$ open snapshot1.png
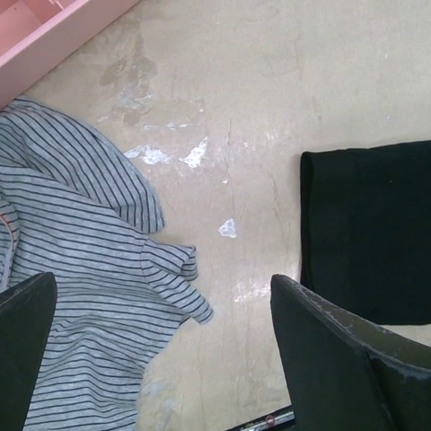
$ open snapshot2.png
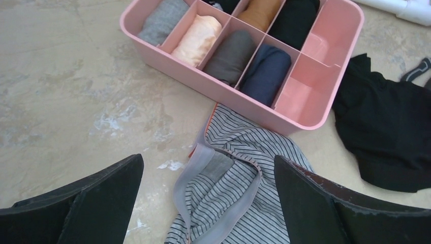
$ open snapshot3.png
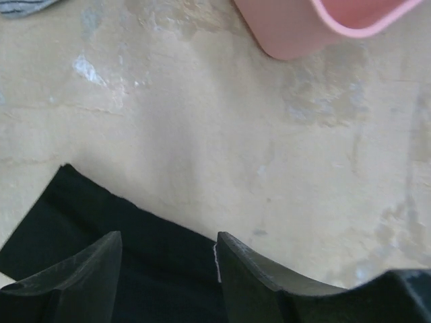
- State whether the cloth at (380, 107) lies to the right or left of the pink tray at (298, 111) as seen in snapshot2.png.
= right
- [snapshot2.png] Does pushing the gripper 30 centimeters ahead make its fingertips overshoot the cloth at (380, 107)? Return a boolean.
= True
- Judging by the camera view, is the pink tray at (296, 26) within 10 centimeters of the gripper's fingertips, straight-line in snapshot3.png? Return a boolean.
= False
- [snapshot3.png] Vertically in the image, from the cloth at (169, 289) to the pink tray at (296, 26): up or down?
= up
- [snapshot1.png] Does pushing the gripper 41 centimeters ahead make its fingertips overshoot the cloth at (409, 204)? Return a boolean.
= True
